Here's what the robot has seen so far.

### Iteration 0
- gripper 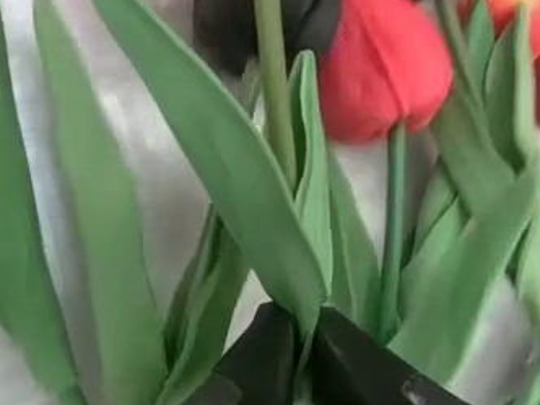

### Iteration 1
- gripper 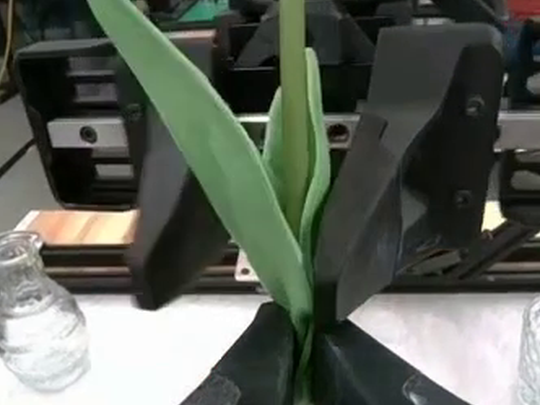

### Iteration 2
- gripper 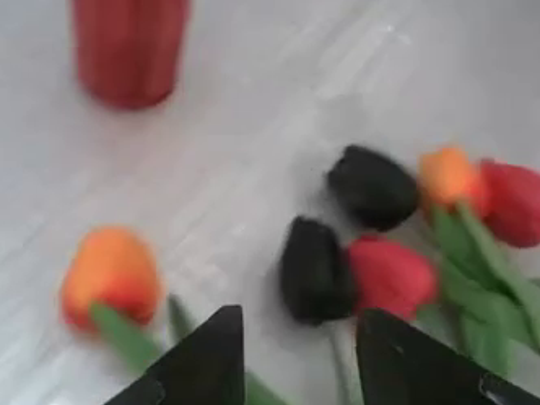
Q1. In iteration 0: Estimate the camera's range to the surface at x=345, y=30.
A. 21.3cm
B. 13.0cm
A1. B

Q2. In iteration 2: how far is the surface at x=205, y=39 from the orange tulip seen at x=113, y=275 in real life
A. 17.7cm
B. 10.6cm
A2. A

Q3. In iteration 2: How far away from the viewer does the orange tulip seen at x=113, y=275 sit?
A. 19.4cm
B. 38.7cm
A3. A

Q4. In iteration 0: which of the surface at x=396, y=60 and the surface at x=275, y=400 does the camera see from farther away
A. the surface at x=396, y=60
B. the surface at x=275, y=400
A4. A

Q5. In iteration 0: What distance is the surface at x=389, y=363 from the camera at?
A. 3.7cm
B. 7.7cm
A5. B

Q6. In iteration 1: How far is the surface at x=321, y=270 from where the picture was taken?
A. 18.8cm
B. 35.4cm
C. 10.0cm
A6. C

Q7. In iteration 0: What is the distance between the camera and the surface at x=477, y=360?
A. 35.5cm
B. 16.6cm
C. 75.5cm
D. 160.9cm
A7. B

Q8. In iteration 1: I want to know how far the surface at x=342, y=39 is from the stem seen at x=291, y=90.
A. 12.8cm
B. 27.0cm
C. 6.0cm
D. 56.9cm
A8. C

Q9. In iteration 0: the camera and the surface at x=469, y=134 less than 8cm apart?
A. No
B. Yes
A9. A

